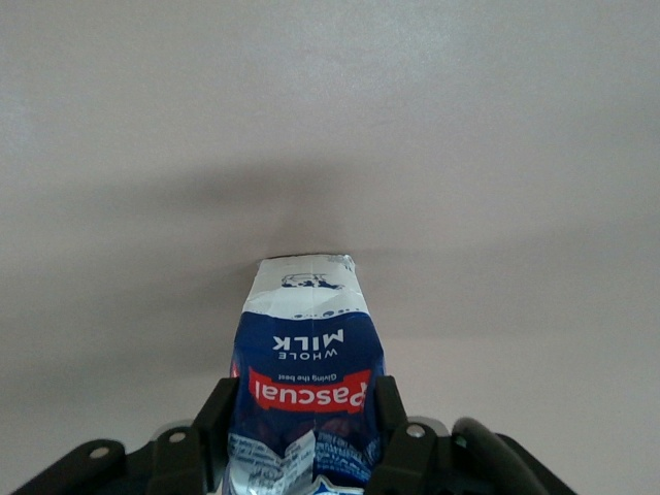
Input: Estimate how far from the lens the carton at (307, 345) is. Measure in inches. Leave out the unit.
Output: 7.2
Input: So how far is the carton at (307, 345) from the spot at pixel (14, 219)? Measure in inches. Leave out the unit.
Output: 10.5
Input: Please report the distance between the lens and the spot at pixel (48, 399). Measure in inches. Leave out the unit.
Output: 13.9
Input: What depth would a depth sensor at the camera report for the spot at pixel (14, 219)? Measure in inches. Leave out the unit.
Output: 11.8
Input: How far are the spot at pixel (575, 294) and the spot at pixel (143, 416) from each other? Measure in inches. Leave out the unit.
Output: 15.8
Input: Can you tell if the spot at pixel (51, 46) is closer to the camera than the spot at pixel (575, 294)? Answer yes or no.
Output: Yes.
